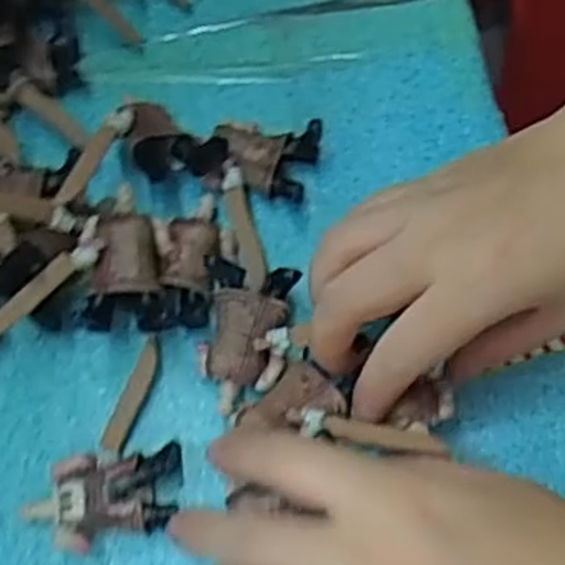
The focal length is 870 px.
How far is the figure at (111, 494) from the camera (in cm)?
32.2
